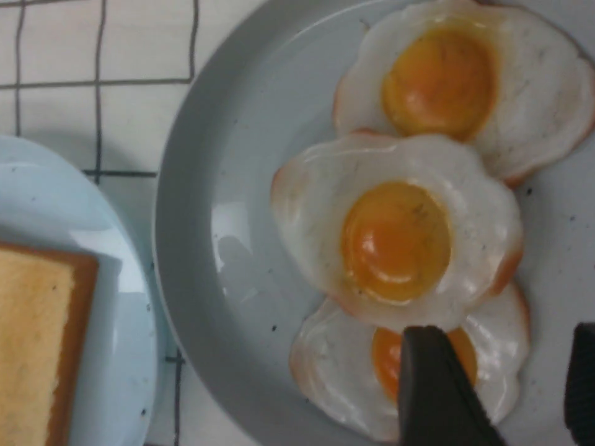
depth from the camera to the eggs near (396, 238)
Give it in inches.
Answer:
Roughly 7.7 inches.
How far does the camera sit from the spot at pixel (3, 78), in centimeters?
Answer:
Maybe 28.4 centimeters.
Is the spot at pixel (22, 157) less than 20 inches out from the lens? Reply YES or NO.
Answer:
YES
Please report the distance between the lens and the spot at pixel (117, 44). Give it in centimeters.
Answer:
About 26.1 centimeters from the camera.
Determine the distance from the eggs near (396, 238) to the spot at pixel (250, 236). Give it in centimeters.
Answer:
It's about 6.6 centimeters.
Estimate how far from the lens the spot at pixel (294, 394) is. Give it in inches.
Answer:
I'd estimate 8.9 inches.
